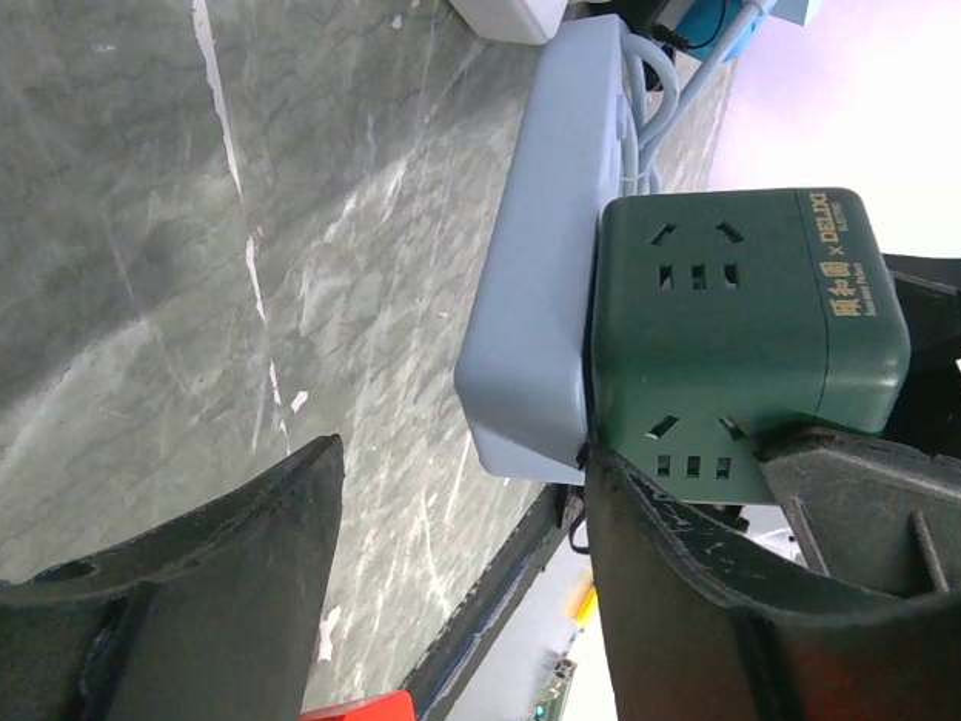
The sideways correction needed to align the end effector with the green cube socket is 0.055 m to the right.
